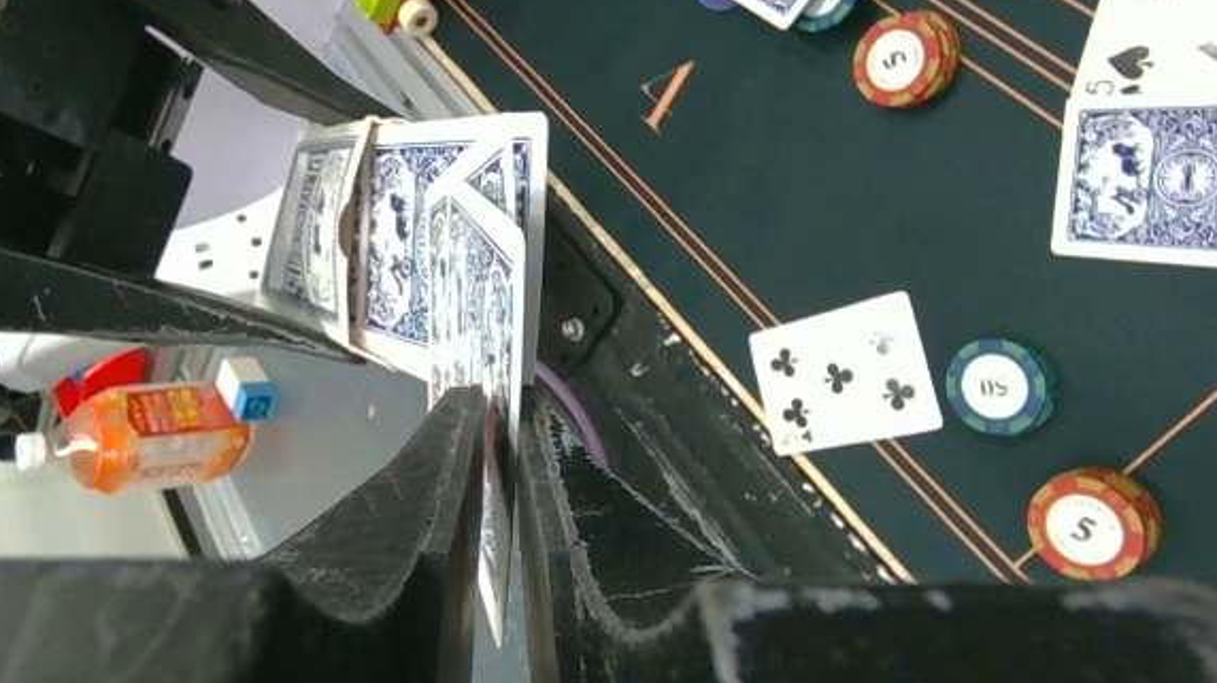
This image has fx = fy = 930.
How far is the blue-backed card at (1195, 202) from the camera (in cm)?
33.7
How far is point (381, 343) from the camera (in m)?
0.25
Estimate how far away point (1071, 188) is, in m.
0.37
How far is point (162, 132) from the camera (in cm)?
27.9
